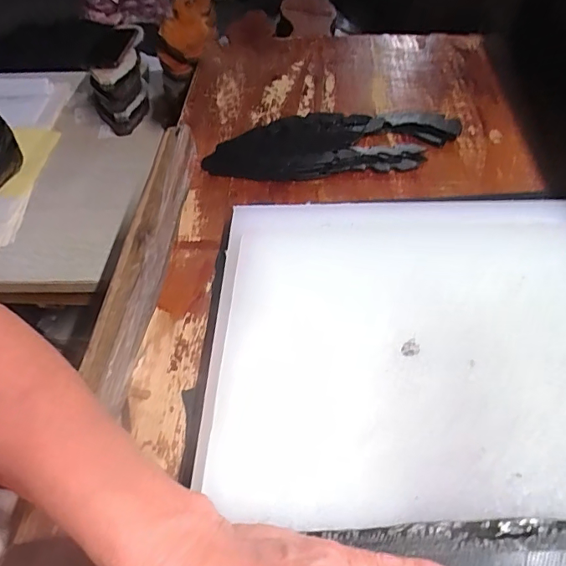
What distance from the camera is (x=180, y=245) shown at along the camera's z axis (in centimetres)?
49.6

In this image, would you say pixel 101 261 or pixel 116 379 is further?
pixel 101 261

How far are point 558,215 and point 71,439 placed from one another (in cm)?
45.1

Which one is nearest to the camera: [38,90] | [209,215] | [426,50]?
[209,215]

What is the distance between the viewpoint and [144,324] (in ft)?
1.408

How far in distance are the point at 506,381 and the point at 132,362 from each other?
0.967 ft

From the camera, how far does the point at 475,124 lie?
0.597 metres

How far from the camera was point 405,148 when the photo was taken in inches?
22.21

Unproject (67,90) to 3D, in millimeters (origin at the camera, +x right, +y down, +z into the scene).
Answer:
(-505, -452, 1104)

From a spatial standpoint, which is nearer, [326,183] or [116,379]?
[116,379]

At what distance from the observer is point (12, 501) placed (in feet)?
1.508

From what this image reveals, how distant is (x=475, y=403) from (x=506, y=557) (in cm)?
9.3

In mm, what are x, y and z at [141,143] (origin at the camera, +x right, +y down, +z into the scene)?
(-293, -288, 973)

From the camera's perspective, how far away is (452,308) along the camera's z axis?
1.233 feet

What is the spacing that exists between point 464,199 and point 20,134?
0.894 meters

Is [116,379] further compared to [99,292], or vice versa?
[99,292]

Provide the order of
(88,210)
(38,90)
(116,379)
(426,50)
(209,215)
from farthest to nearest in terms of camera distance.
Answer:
(38,90), (88,210), (426,50), (209,215), (116,379)

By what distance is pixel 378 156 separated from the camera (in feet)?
1.820

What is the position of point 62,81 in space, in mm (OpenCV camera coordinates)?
(-525, -479, 1122)

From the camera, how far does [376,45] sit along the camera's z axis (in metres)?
0.742

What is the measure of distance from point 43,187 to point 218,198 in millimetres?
506

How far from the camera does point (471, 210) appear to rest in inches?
18.56

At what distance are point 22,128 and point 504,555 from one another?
107.9cm
